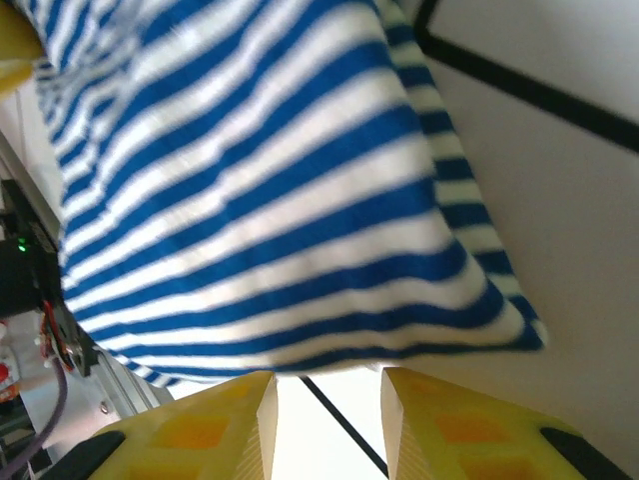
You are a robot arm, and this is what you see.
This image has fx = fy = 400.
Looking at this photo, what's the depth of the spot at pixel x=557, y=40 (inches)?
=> 2.5 inches.
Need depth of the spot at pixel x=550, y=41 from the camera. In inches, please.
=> 2.5 inches.
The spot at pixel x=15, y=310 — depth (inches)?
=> 12.0 inches.
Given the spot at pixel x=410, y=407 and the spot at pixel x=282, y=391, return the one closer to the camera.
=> The spot at pixel x=410, y=407.
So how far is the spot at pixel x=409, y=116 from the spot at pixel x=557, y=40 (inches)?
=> 1.1 inches.
